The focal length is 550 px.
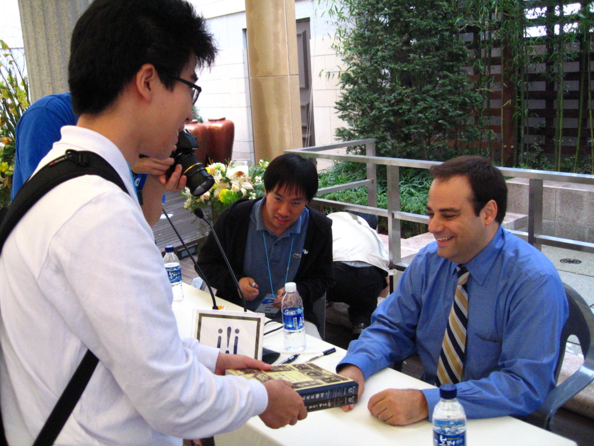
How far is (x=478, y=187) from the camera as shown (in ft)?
5.01

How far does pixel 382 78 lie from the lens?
6066 millimetres

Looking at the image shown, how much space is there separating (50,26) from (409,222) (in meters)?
3.45

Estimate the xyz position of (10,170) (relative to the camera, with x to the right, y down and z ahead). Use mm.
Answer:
(-1532, -280, 2918)

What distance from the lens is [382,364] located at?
58.4 inches

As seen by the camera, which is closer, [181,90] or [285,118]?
[181,90]

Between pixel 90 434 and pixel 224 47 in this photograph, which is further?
pixel 224 47

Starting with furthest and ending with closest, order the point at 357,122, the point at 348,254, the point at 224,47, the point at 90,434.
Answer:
1. the point at 224,47
2. the point at 357,122
3. the point at 348,254
4. the point at 90,434

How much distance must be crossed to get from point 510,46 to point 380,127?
153cm

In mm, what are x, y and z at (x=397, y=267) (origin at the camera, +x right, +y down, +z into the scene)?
(571, 253, 3117)

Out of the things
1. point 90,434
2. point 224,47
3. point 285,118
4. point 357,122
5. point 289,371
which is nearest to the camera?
point 90,434

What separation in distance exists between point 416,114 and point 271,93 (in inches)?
66.2

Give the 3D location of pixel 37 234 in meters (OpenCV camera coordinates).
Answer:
(-0.34, 0.01, 0.71)

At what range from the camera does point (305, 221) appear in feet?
7.47

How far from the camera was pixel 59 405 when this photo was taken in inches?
29.0

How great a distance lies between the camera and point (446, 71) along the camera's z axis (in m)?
5.72

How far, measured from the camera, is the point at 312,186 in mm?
2139

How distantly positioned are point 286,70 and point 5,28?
2.38 metres

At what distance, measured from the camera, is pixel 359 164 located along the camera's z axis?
651cm

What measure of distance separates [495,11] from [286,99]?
217 centimetres

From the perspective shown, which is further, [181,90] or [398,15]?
[398,15]

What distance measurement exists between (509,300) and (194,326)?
858mm

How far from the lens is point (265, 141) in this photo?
5.46 m
